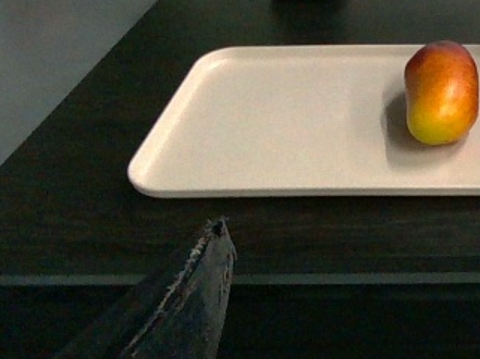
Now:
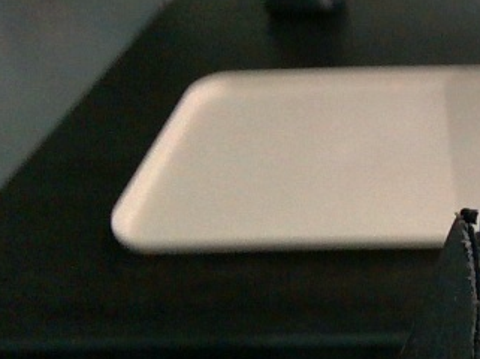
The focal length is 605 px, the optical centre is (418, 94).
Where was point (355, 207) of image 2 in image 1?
[354, 163]
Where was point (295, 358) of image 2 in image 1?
[298, 293]
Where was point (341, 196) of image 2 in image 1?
[341, 154]
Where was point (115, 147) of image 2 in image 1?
[129, 110]
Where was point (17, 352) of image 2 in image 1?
[42, 283]
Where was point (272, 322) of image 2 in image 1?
[278, 259]
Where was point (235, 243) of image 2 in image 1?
[243, 191]
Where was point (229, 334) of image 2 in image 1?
[238, 269]
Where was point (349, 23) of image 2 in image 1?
[349, 4]
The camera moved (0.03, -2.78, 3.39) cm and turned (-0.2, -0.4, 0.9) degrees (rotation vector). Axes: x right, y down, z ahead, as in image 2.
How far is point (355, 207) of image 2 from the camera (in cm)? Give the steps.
In image 1: (354, 163)
Lens distortion: small
With the camera's turn undone = (354, 163) rotated by (0.2, 0.4, -0.9) degrees = (359, 162)
Shift in y = 162 - 207 = -45 px
Pixels from centre = 162 - 94 = 68 px
Depth = (focal length * move down - pixels from centre * move ahead) / shift = (605 * (-2.78) - 68 * 3.39) / (-45) = (-1681.9 - 230.52) / (-45) = -1912.42 / (-45) = 42.5 cm
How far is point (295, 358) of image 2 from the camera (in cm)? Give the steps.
In image 1: (298, 293)
Lens distortion: small
With the camera's turn undone = (298, 293) rotated by (0.2, 0.4, -0.9) degrees = (306, 292)
Shift in y = 292 - 358 = -66 px
Pixels from centre = 292 - 94 = 198 px
Depth = (focal length * move down - pixels from centre * move ahead) / shift = (605 * (-2.78) - 198 * 3.39) / (-66) = (-1681.9 - 671.22) / (-66) = -2353.12 / (-66) = 35.7 cm
